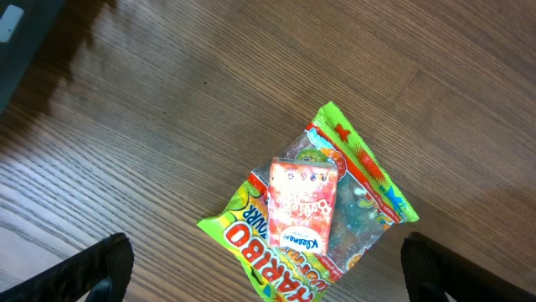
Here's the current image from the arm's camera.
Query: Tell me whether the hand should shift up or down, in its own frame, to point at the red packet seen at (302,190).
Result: The gripper should go down.
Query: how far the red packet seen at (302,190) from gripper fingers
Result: Estimated at 118 mm.
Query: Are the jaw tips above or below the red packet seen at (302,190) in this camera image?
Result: The jaw tips appear below the red packet seen at (302,190) in the camera image.
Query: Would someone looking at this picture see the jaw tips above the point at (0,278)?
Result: Yes.
